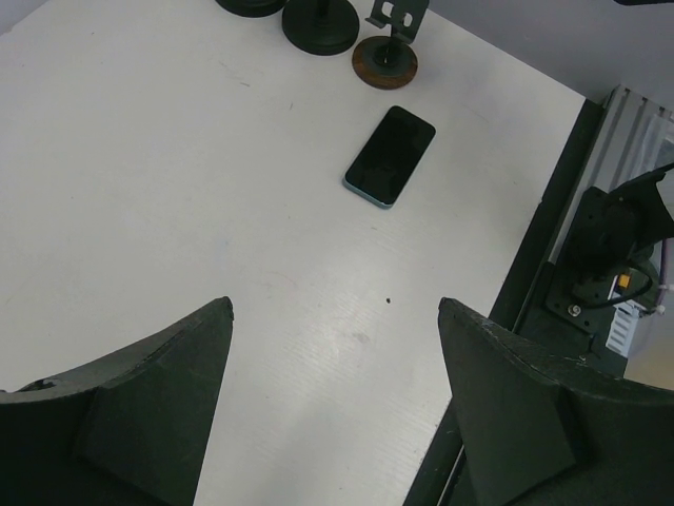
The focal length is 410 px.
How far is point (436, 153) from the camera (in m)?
0.546
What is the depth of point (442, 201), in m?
0.522
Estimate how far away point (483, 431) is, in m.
0.104
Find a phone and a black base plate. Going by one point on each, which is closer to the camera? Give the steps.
Phone: at (377, 176), depth ≈ 51.3 cm
Black base plate: at (329, 34), depth ≈ 56.9 cm
Compare the depths: 51.3 < 56.9
Closer: phone
